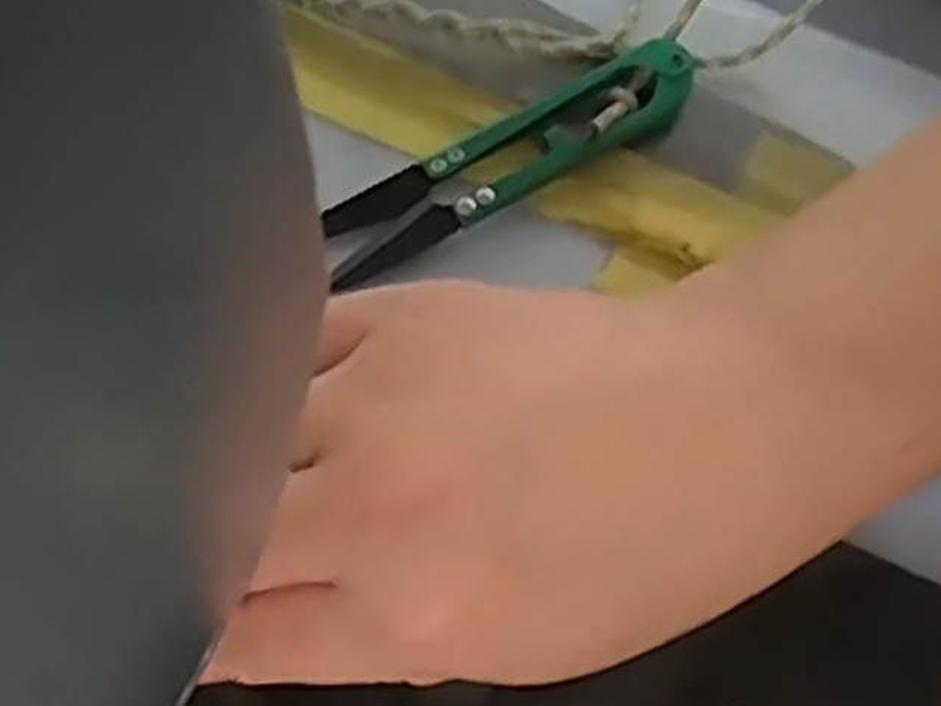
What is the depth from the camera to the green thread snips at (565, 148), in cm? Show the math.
Edges: (328, 240), (690, 56)
Actual span across the view ~ 9.8 cm
Span in pixels = sqrt((690 - 328)**2 + (240 - 56)**2) = 406 px
Focal length ~ 1130 px
Distance = focal length * actual span / span in pixels = 1130 * 9.8 / 406 = 27.3 cm
